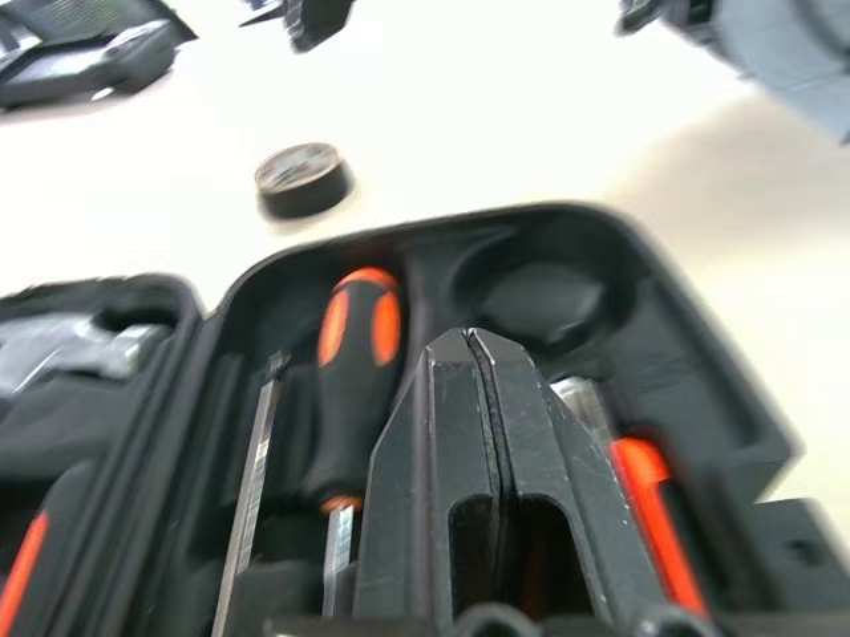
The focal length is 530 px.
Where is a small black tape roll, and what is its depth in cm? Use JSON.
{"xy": [302, 179], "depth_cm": 26.4}
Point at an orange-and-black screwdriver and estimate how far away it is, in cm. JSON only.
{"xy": [361, 325], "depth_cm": 16.0}
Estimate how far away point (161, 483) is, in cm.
12.6
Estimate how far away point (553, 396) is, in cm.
7.1
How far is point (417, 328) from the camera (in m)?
0.157
